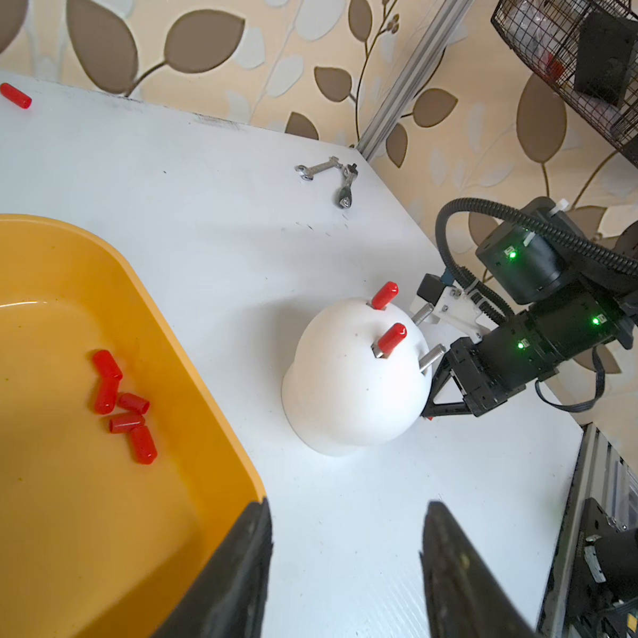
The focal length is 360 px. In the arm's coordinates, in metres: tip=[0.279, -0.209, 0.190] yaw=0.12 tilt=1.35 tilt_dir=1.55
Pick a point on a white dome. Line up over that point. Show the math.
White dome: pixel (347, 387)
Going straight down, the gripper lands at: (175, 632)
Error right in the picture ≈ 0.055 m
Error up in the picture ≈ 0.120 m
Picture right, in the arm's axes = (cos(yaw), sin(yaw)) = (cos(0.12), sin(0.12)) = (0.993, 0.120)
Picture up, in the arm's axes = (-sin(yaw), cos(yaw)) = (-0.120, 0.993)
Move = error right × picture right + error up × picture up = 0.055 × (0.993, 0.120) + 0.120 × (-0.120, 0.993) = (0.040, 0.126) m
Target = tip + move = (0.279, -0.209) + (0.040, 0.126) = (0.319, -0.083) m
Length of the move = √(0.040² + 0.126²) = 0.132 m
Lined up to begin with (within 0.02 m)? 0.132 ≥ 0.02, so no
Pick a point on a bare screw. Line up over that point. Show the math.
Bare screw: pixel (433, 357)
Going straight down, the gripper lands at: (175, 632)
Error right in the picture ≈ 0.105 m
Error up in the picture ≈ 0.140 m
Picture right, in the arm's axes = (cos(yaw), sin(yaw)) = (cos(0.12), sin(0.12)) = (0.993, 0.120)
Picture up, in the arm's axes = (-sin(yaw), cos(yaw)) = (-0.120, 0.993)
Move = error right × picture right + error up × picture up = 0.105 × (0.993, 0.120) + 0.140 × (-0.120, 0.993) = (0.087, 0.152) m
Target = tip + move = (0.279, -0.209) + (0.087, 0.152) = (0.366, -0.057) m
Length of the move = √(0.087² + 0.152²) = 0.175 m
Lined up to begin with (within 0.02 m)? 0.175 ≥ 0.02, so no
